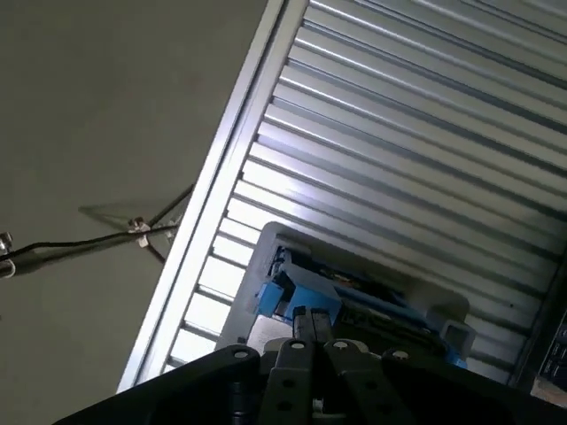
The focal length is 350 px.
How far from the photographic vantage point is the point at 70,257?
1.12 meters

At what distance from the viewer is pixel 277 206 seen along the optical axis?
13.52 inches

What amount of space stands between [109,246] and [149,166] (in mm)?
295

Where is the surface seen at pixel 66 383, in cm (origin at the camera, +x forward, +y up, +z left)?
(112.4, -53.9, 70.0)

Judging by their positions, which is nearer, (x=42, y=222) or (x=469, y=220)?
(x=469, y=220)

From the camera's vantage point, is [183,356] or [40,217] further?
[40,217]

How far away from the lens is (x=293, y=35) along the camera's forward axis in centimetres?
34.2

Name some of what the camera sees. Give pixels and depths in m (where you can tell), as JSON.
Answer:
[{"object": "disk", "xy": [363, 293]}, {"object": "bracket", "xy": [297, 288], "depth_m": 0.189}]

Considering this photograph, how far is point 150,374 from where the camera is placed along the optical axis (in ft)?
1.14

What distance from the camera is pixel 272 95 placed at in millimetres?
343

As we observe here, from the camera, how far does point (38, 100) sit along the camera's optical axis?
106.2 cm

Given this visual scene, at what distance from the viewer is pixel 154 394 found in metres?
0.08

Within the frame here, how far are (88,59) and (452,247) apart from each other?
1170 millimetres

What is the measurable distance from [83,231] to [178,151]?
38.4 cm

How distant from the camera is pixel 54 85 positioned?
106.3 cm

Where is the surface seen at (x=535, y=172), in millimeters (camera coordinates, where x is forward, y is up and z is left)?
(339, 44, -247)

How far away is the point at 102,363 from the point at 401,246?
1.13 metres
